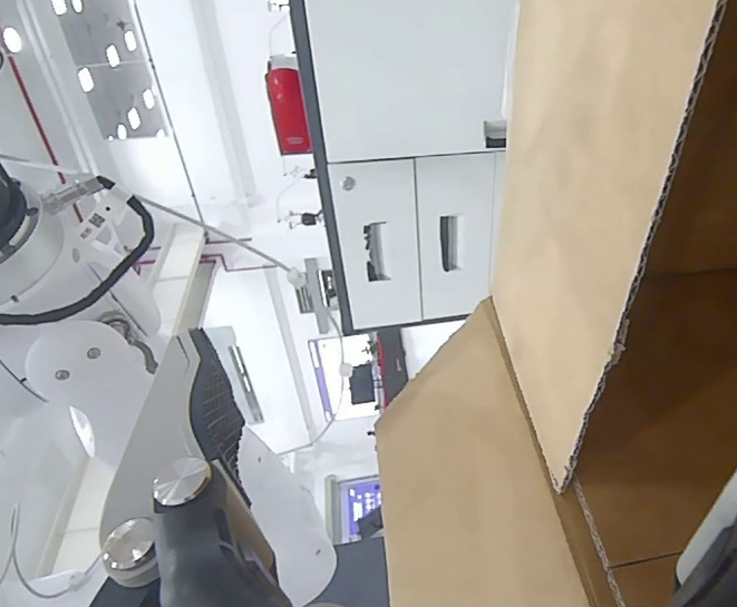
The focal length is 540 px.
**quick q: the surface at (618, 369) under 30 centimetres from the cam?**
yes

**Tell me the distance from the viewpoint to the surface at (512, 429). Tell me briefly.**
23.3 centimetres from the camera.

**In this picture, how far from the camera is the surface at (721, 232)? Tell me briefly.**
Estimated at 26.4 centimetres.

